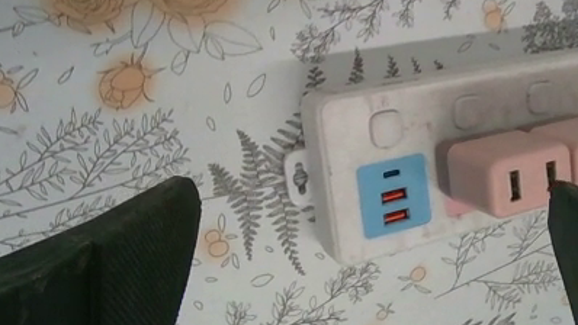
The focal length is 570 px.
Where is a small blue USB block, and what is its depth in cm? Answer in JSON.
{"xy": [392, 186], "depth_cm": 25.6}
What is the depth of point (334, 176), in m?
0.24
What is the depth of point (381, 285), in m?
0.29
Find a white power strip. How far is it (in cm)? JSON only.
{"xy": [357, 125], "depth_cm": 24.6}
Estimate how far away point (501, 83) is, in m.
0.27
